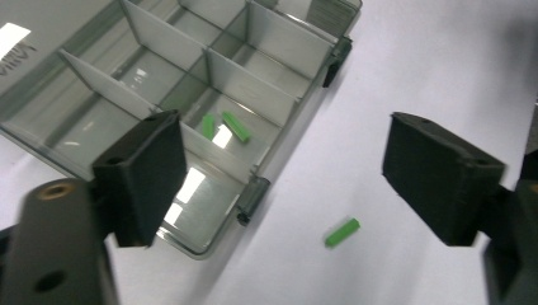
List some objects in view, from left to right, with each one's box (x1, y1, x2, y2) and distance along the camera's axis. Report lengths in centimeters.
1. green plastic stick: [202, 114, 214, 140], 18.7 cm
2. green plastic stick: [222, 112, 250, 142], 18.9 cm
3. green plastic stick: [325, 219, 360, 248], 17.3 cm

